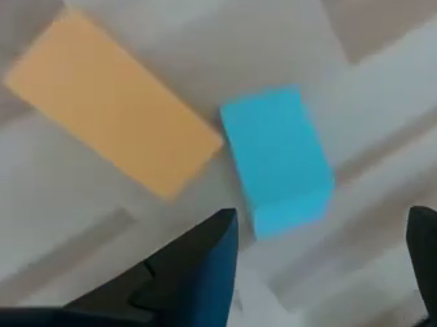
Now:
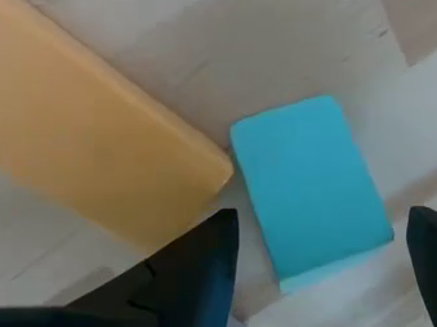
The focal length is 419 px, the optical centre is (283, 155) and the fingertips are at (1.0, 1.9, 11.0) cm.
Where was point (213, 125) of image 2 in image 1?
[206, 106]
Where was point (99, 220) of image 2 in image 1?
[128, 166]
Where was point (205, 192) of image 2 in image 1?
[202, 158]
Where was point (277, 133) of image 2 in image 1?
[254, 113]
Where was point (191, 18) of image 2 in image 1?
[193, 29]
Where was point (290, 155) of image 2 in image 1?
[263, 128]
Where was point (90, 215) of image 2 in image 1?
[122, 166]
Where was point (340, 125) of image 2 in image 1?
[298, 108]
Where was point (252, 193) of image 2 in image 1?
[235, 156]
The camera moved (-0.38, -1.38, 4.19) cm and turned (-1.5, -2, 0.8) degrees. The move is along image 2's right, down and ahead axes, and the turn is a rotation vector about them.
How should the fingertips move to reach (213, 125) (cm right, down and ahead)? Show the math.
In image 1: (206, 106)
Lens distortion: small
Corrected for the turn = (206, 106) rotated by (1.5, 2, -0.8) degrees = (220, 96)
Parallax in y = 96 - 125 = -29 px
Pixels from centre = 96 - 155 = -59 px
Depth = (focal length * move down - pixels from centre * move ahead) / parallax = (419 * (-1.38) - (-59) * 4.19) / (-29) = (-578.22 - (-247.21)) / (-29) = -331.01 / (-29) = 11.4 cm
Right of the camera = (x - centre x) * depth / focal length = (213 - 283) * 11.4 / 419 = -1.9 cm
Down from the camera = (y - centre y) * depth / focal length = (125 - 155) * 11.4 / 419 = -0.8 cm
From the fingertips = (right, down, depth) - fingertips = (-1.9, -0.8, 11.4) - (1.0, 1.9, 11.0) = (-2.9, -2.7, 0.4) cm
Is that point where the fingertips would close? no
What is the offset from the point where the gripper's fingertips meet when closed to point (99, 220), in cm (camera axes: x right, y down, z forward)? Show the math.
In image 1: (128, 166)
Lens distortion: small
Corrected for the turn = (128, 166) rotated by (1.5, 2, -0.8) degrees = (145, 157)
Parallax in y = 157 - 220 = -63 px
Pixels from centre = 157 - 155 = 2 px
Depth = (focal length * move down - pixels from centre * move ahead) / parallax = (419 * (-1.38) - 2 * 4.19) / (-63) = (-578.22 - 8.38) / (-63) = -586.6 / (-63) = 9.3 cm
Right of the camera = (x - centre x) * depth / focal length = (99 - 283) * 9.3 / 419 = -4.1 cm
Down from the camera = (y - centre y) * depth / focal length = (220 - 155) * 9.3 / 419 = 1.4 cm
From the fingertips = (right, down, depth) - fingertips = (-4.1, 1.4, 9.3) - (1.0, 1.9, 11.0) = (-5.1, -0.5, -1.7) cm
Is that point where the fingertips would close? no
